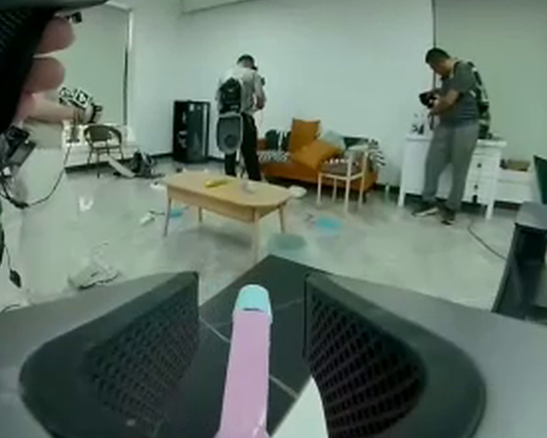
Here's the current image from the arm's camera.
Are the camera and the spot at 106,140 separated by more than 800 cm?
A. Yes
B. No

B. No

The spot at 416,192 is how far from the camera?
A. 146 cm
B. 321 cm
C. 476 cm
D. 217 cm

B. 321 cm

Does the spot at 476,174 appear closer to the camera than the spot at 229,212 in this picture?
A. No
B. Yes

A. No

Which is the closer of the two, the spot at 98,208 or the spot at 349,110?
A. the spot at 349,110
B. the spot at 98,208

B. the spot at 98,208

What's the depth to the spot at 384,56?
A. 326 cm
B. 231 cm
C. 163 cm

A. 326 cm

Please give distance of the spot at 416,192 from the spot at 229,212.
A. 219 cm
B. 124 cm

A. 219 cm

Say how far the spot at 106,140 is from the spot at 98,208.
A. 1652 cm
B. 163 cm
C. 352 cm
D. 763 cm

B. 163 cm

